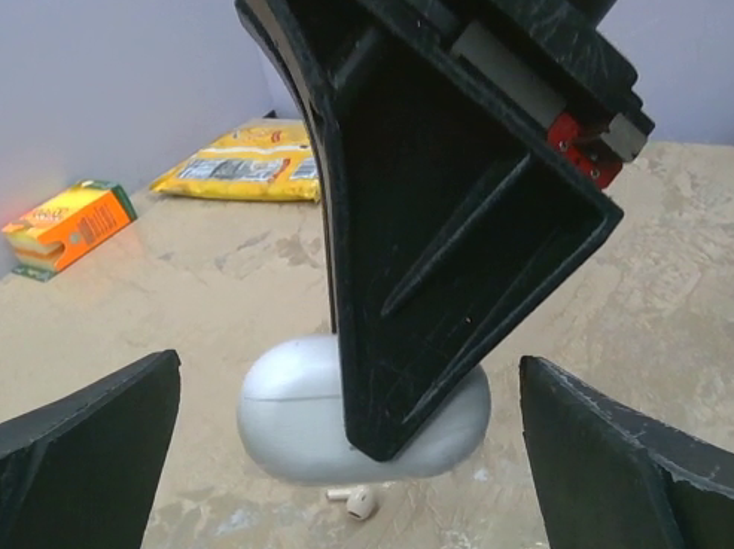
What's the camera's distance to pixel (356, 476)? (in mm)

146 millimetres.

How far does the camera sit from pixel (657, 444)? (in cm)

9.0 centimetres.

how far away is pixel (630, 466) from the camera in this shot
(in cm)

8.4 centimetres.

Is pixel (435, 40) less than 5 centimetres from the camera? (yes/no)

No.

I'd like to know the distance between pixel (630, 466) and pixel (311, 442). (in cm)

8.0 centimetres.

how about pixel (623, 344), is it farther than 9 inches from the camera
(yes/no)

Yes.

